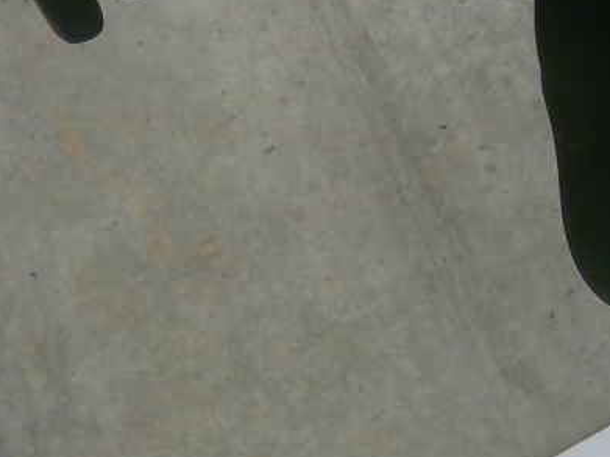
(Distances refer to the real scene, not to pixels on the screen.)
Input: So how far is the spot at (58, 139) from the spot at (77, 336)?
Output: 23.0cm
Input: How far from the camera would you say the spot at (58, 139) is?
Output: 72.0cm
Input: How far does the camera sit from the spot at (264, 175)?
Output: 74.0cm
Input: Please estimate how far the spot at (233, 80) lies from the spot at (478, 301).
Output: 40.6cm
Input: If you measured straight from the spot at (264, 175) to the spot at (506, 63) with a ruler, what would you get?
Output: 34.3cm
Input: Could you estimate how far the spot at (348, 192) is from the camera?
Output: 74.8cm
Input: What depth does the camera see the spot at (233, 80) at?
Output: 73.9cm
